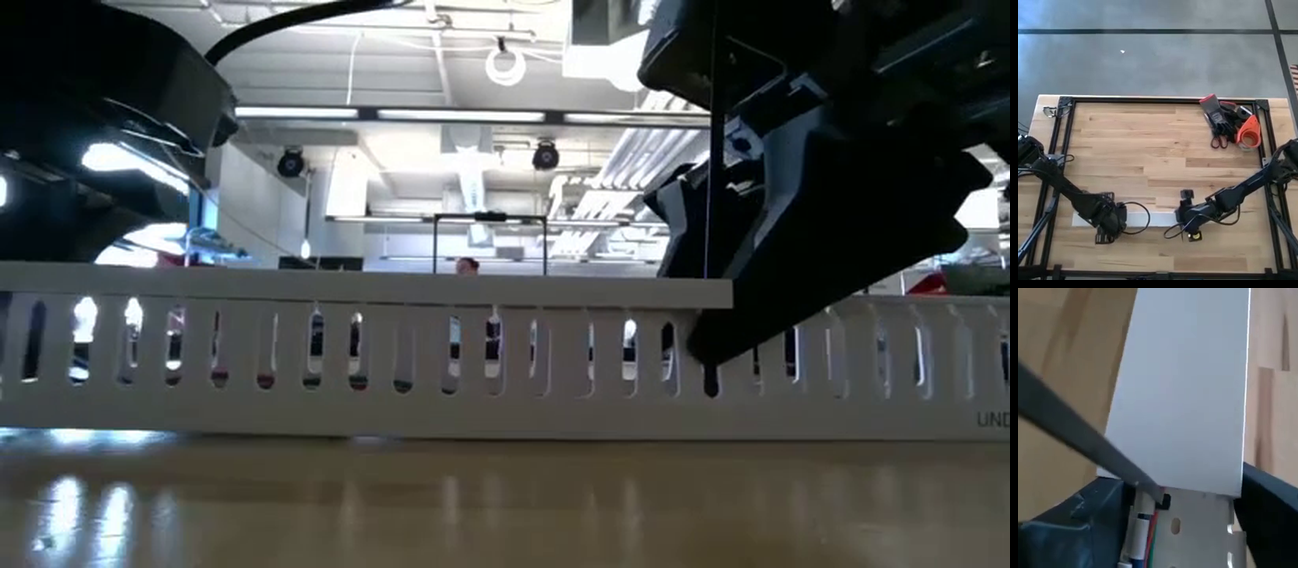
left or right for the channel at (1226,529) My answer: right.
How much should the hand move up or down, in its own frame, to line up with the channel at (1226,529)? A correction of 0.9 cm down.
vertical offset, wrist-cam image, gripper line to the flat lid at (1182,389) Move 3.6 cm up.
